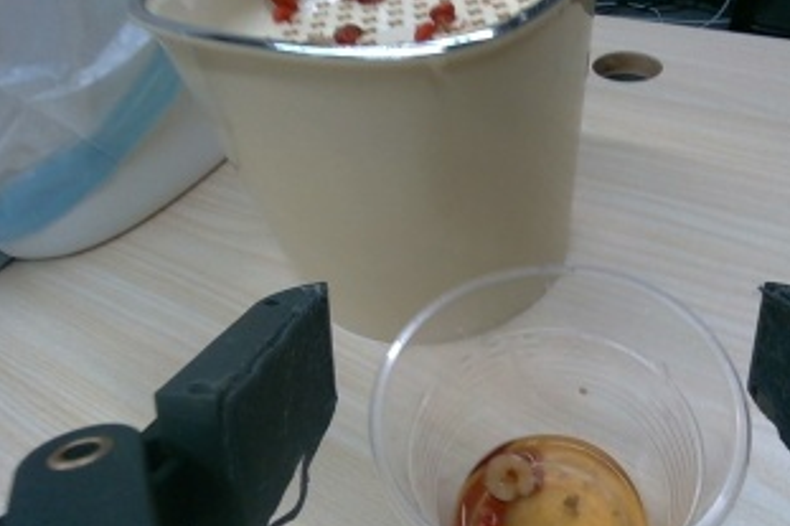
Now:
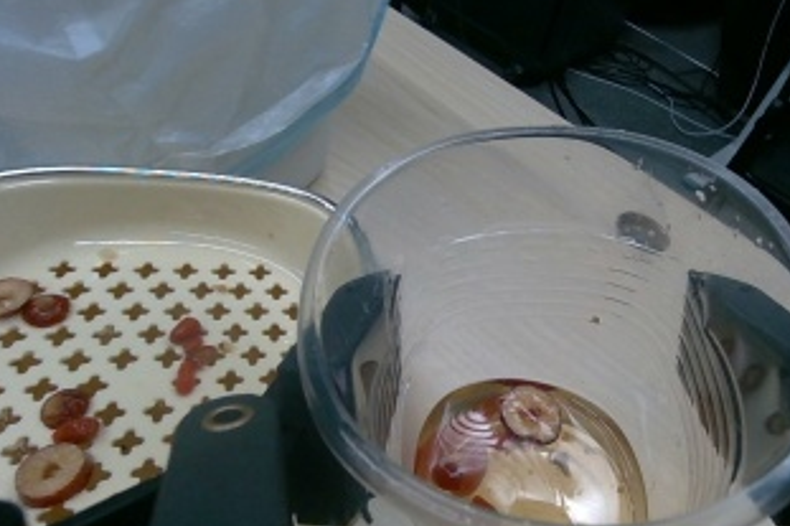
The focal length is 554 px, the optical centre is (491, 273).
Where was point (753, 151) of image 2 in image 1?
[750, 4]
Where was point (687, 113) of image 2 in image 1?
[676, 16]
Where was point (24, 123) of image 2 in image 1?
out of view
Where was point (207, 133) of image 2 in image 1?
[52, 61]
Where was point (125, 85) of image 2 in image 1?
out of view
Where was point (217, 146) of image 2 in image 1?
[75, 77]
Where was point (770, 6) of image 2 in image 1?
out of view
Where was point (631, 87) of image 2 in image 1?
[610, 14]
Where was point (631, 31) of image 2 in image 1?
out of view
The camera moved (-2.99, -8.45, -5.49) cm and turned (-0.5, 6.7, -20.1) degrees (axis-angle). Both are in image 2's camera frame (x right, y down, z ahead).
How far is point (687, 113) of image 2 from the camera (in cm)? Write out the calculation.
Match in image 1: (676, 16)
Lens distortion: small
With the camera's turn undone = (676, 16) rotated by (0.5, -6.7, 20.1) degrees = (682, 86)
Parallax in y = 86 - 113 = -27 px
Pixels from centre = 86 - 273 = -187 px
Depth = (focal length × move down - pixels from centre × move ahead) / parallax = (554 × (-8.45) - (-187) × (-5.49)) / (-27) = (-4681.3 - 1026.63) / (-27) = -5707.93 / (-27) = 211.4 cm
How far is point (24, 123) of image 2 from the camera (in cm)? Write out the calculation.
Match in image 1: out of view, so can't triangulate
Estimated depth ≈ 22.6 cm
